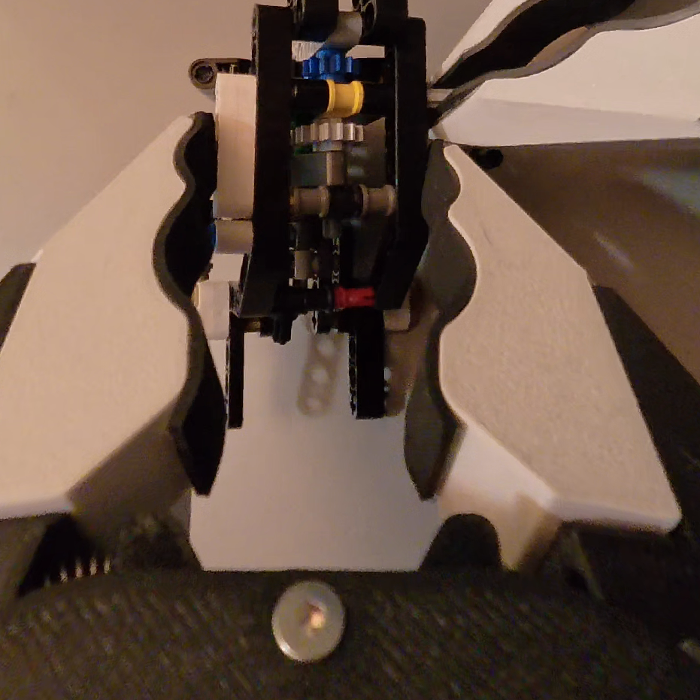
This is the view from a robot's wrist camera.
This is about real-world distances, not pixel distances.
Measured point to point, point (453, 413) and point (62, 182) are 7.3 inches apart.
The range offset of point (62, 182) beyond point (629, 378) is 4.9 inches.
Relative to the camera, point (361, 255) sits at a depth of 5.7 inches.
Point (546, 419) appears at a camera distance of 3.0 inches.
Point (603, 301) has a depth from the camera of 3.6 inches.
